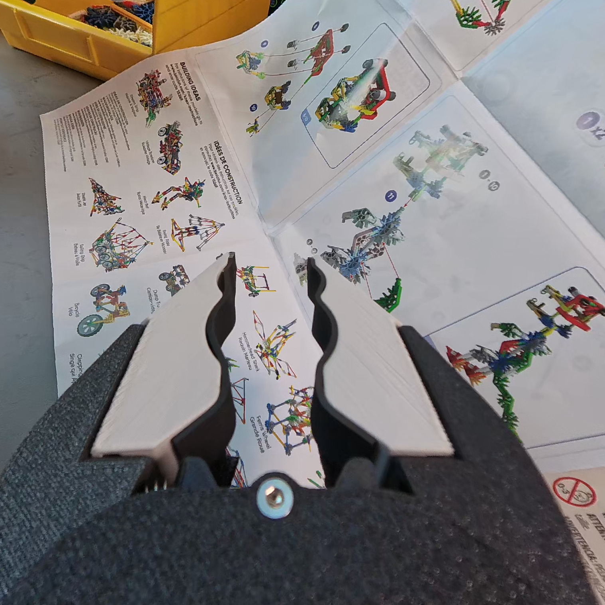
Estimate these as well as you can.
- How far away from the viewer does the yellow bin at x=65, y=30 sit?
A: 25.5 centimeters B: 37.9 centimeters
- A: 25.5 centimeters
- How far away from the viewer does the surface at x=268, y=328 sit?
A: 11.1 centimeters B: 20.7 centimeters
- B: 20.7 centimeters
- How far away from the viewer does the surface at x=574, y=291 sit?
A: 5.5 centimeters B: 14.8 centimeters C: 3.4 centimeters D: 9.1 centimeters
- B: 14.8 centimeters
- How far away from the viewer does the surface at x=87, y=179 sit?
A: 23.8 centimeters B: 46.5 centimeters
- A: 23.8 centimeters
